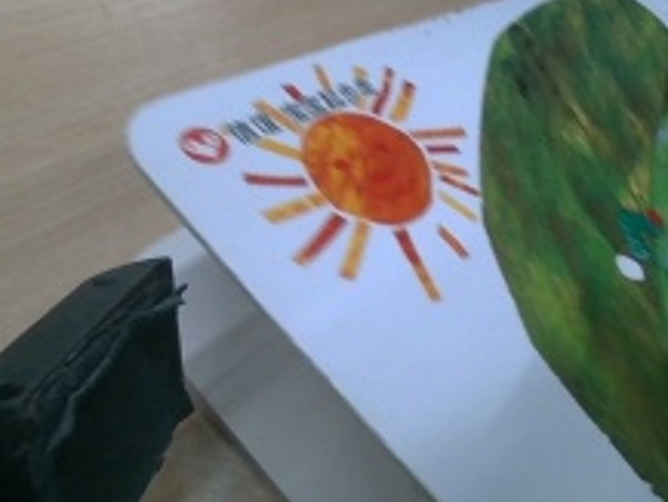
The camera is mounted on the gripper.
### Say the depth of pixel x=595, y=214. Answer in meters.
0.13

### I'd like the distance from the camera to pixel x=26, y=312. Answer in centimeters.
13

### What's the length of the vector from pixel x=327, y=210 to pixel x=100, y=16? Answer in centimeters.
10

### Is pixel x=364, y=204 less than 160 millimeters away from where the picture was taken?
yes

